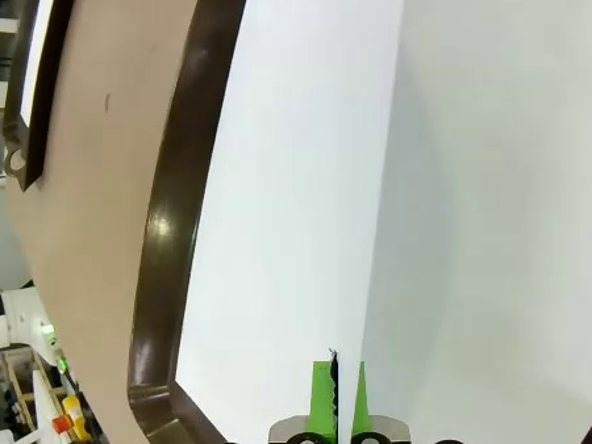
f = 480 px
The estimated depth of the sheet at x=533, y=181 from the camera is 13.5 centimetres.
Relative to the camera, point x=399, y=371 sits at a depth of 17.6 centimetres.
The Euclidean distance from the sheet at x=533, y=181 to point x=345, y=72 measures 9.1 centimetres.
